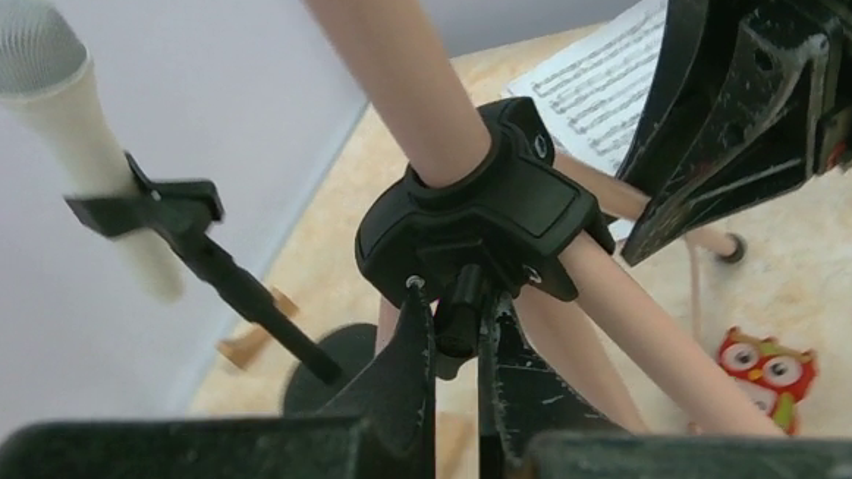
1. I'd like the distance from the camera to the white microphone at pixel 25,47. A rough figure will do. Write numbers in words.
Twenty-eight centimetres.
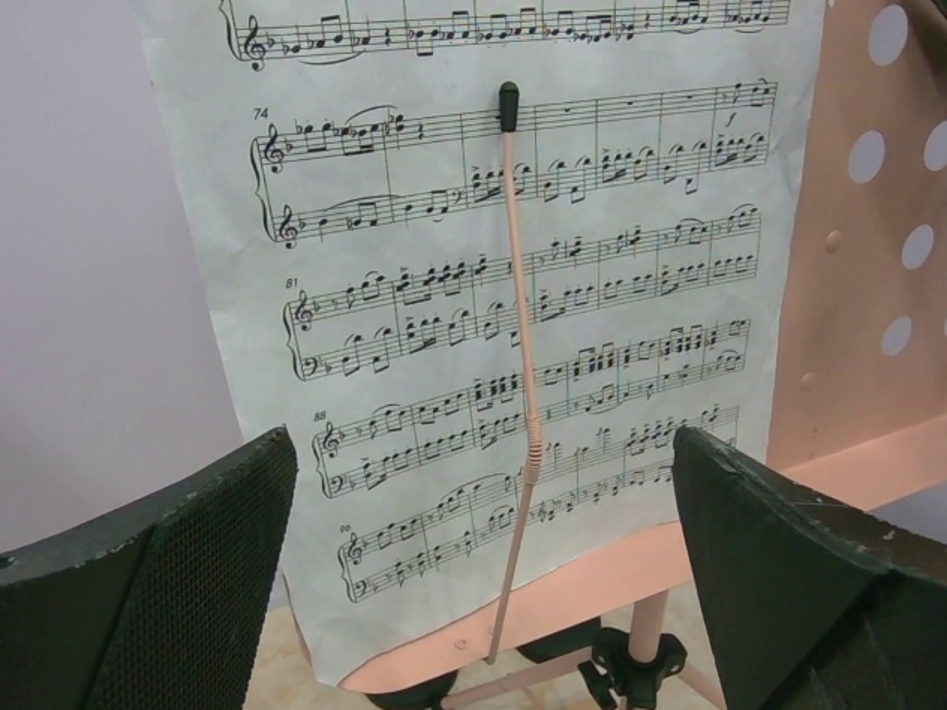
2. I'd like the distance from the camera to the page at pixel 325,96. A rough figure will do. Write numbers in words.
Seventeen centimetres.
